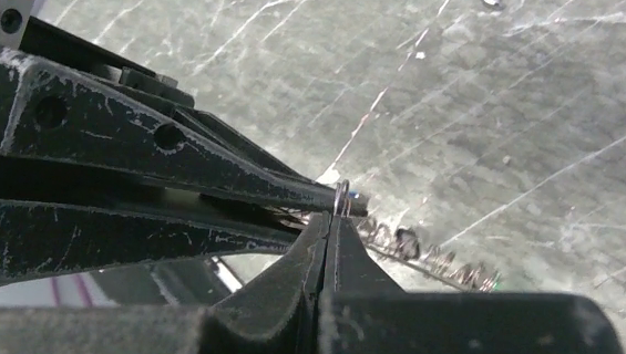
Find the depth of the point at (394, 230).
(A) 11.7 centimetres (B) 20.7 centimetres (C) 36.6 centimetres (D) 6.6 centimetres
(C)
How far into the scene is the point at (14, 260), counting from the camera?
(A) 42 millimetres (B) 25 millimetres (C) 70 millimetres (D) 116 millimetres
(D)
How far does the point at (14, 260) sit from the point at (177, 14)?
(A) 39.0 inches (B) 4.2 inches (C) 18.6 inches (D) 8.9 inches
(C)
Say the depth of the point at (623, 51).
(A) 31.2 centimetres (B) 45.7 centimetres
(A)
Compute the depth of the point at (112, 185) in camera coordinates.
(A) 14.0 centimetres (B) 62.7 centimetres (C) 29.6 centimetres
(A)
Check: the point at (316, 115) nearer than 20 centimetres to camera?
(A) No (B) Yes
(A)
